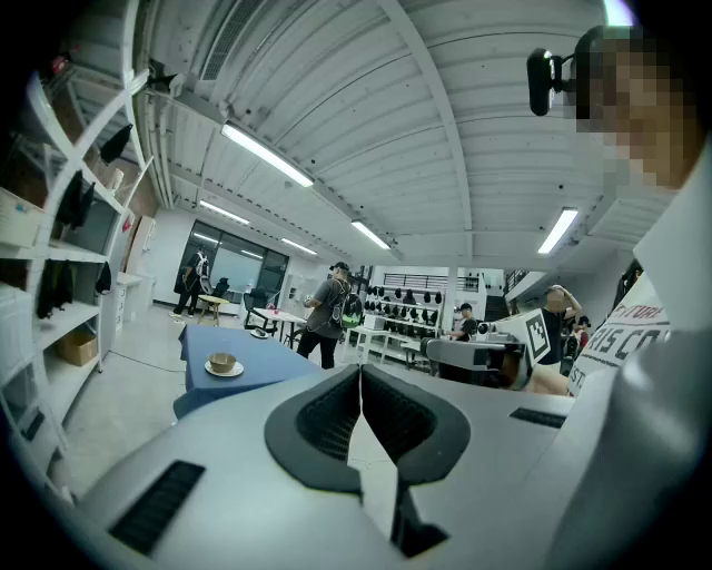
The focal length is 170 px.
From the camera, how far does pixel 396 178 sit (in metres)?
2.02

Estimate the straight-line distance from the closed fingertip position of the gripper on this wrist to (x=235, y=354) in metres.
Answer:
0.91

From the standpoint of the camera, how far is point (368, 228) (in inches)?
113.92

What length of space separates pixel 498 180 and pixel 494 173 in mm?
159

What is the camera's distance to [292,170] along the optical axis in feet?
5.46

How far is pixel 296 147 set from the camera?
1.71 metres

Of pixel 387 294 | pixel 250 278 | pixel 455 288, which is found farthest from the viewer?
pixel 250 278

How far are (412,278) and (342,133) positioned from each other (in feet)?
16.40

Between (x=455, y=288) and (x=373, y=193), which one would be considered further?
(x=455, y=288)

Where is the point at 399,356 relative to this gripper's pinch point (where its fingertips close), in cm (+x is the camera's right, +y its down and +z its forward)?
(101.7, 171.8, 361.7)

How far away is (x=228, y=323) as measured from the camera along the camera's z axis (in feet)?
12.06

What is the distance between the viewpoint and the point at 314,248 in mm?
5124

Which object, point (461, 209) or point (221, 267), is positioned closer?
point (461, 209)

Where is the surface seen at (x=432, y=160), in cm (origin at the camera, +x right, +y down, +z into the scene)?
(86.5, -139.5, 158.5)

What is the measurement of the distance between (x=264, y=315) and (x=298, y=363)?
72.21 inches

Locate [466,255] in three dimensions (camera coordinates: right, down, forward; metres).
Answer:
(2.751, -0.673, 3.744)

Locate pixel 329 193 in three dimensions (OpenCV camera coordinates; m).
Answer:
(-0.431, -1.432, 2.491)

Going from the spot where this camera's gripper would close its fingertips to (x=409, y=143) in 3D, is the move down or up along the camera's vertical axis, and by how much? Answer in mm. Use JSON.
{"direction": "up", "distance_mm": 1526}

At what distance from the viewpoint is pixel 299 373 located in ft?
2.35

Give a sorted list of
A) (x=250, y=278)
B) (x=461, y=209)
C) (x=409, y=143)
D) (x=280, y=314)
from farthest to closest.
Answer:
(x=250, y=278)
(x=280, y=314)
(x=461, y=209)
(x=409, y=143)

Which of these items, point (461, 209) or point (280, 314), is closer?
point (461, 209)

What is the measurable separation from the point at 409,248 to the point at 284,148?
3.52 metres

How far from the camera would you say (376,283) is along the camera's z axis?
587.5 centimetres

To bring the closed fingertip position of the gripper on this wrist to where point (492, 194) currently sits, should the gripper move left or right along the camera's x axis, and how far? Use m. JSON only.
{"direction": "right", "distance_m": 1.808}

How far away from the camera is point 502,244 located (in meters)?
2.77

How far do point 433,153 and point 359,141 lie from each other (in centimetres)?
81.7

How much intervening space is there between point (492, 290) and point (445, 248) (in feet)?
12.89
